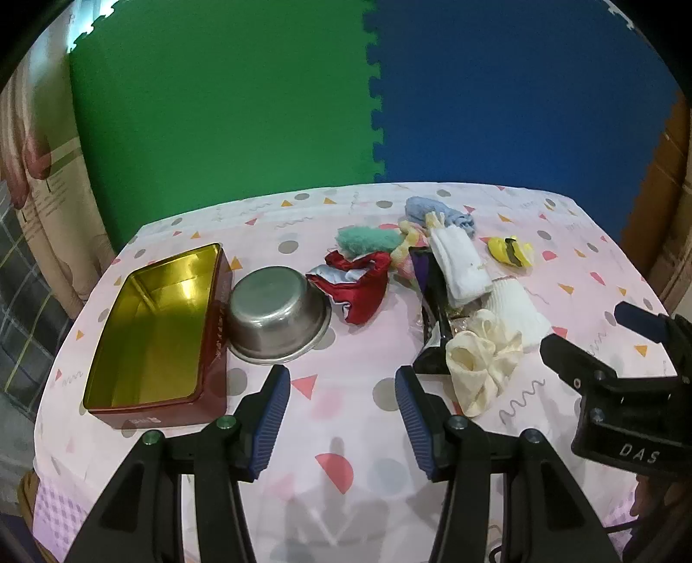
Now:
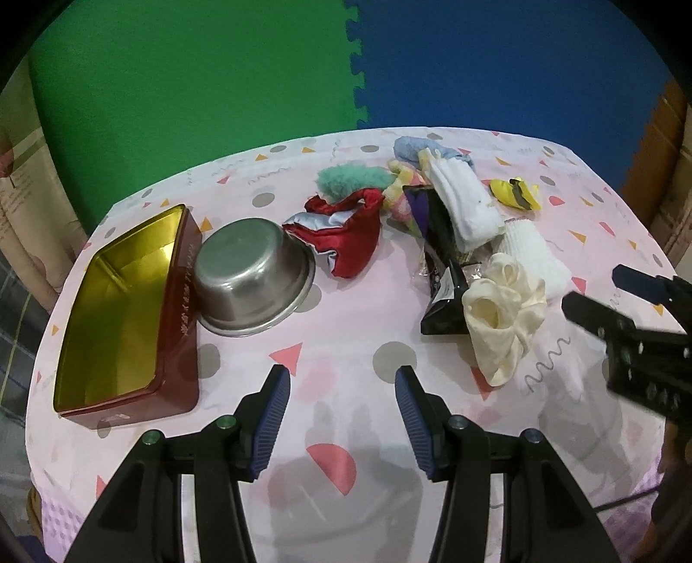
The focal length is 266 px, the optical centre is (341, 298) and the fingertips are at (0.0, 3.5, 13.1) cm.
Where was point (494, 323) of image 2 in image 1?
[470, 367]
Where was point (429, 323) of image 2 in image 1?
[420, 364]
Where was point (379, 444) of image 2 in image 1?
[375, 461]
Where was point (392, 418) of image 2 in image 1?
[389, 440]
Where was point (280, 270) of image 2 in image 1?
[303, 314]
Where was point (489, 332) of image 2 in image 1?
[464, 374]
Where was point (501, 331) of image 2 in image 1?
[474, 373]
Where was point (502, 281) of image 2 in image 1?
[482, 333]
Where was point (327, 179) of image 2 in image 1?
[345, 238]
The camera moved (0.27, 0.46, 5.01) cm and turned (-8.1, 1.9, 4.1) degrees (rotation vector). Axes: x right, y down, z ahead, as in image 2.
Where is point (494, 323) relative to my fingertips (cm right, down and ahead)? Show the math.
Match in image 1: (470, 367)
Lens distortion: noticeable, but triangulation still works here
Corrected for the turn = (470, 367) rotated by (8.1, -1.9, -4.1) degrees = (460, 319)
Parallax in x = 460 - 494 = -34 px
Pixels from centre = 460 - 341 = 119 px
Depth = (focal length * move right - pixels from centre * move ahead) / parallax = (266 * 0.27 - 119 * 5.01) / (-34) = (71.82 - 596.19) / (-34) = -524.37 / (-34) = 15.4 cm
Right of the camera ≈ 10.1 cm
Down from the camera ≈ 1.7 cm
Offset = (right, down, depth) - fingertips = (10.1, 1.7, 15.4) - (0.0, 3.5, 13.1) = (10.1, -1.8, 2.3) cm
Between the fingers? no
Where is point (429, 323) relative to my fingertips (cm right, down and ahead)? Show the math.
Match in image 1: (420, 364)
Lens distortion: too large to triangulate
Depth by eye ≈ 17.3 cm
Right of the camera ≈ 6.0 cm
Down from the camera ≈ 1.7 cm
Offset = (right, down, depth) - fingertips = (6.0, 1.7, 17.3) - (0.0, 3.5, 13.1) = (6.0, -1.8, 4.2) cm
Between the fingers? no
